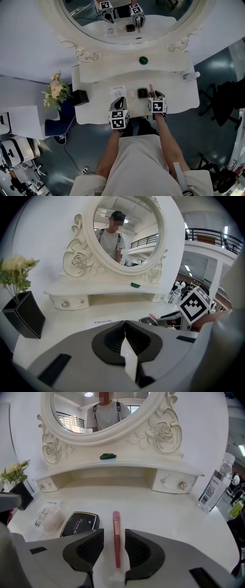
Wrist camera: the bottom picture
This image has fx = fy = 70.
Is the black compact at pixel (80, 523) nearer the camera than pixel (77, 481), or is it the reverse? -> The black compact at pixel (80, 523)
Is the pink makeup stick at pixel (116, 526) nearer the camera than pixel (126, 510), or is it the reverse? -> The pink makeup stick at pixel (116, 526)
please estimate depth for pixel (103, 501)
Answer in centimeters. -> 18.0 centimeters
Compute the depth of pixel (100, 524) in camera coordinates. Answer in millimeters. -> 122 millimeters
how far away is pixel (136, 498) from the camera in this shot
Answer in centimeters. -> 18.5 centimeters
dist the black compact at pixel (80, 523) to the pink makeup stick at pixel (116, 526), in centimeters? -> 6.9 centimeters
